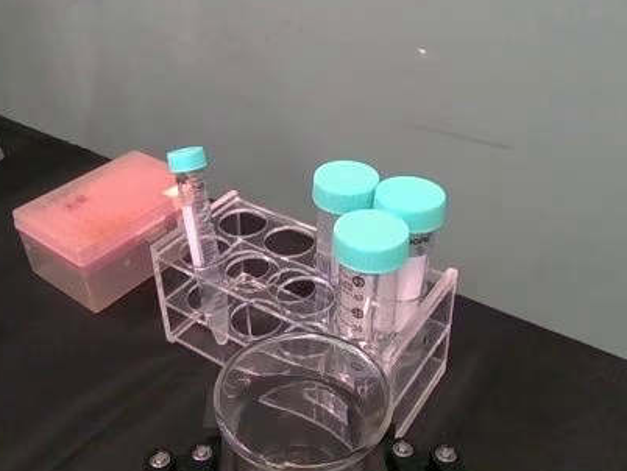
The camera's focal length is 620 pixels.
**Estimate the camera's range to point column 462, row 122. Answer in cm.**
68.1 cm

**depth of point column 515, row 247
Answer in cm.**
72.7 cm

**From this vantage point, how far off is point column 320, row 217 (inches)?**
12.8 in

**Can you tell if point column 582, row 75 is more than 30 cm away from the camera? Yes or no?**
Yes

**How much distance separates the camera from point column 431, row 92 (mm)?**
681 mm

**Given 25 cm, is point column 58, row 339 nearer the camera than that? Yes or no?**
No

